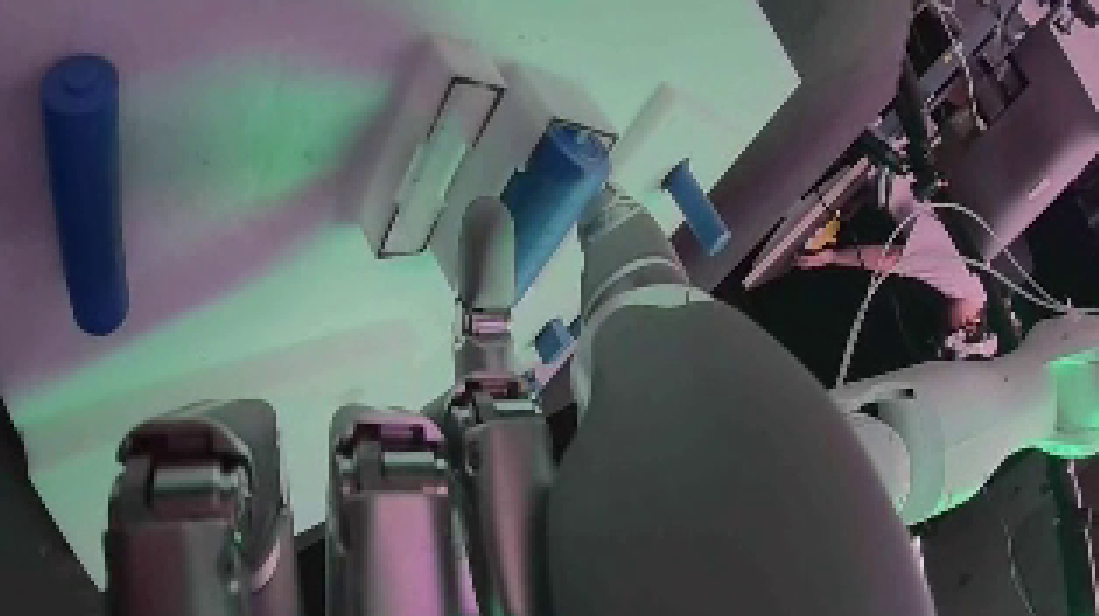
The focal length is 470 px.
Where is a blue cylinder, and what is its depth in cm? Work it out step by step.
Location: (565, 169)
Edges: (508, 182), (573, 229)
Apparent size = √((573 - 508)² + (229 - 182)²) = 80 px
Actual size ≈ 2.3 cm
Depth = focal length × actual size / apparent size = 470 × 2.3 / 80 = 13.5 cm
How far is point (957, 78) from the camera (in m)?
0.989
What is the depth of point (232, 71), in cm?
7.7
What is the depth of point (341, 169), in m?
0.118
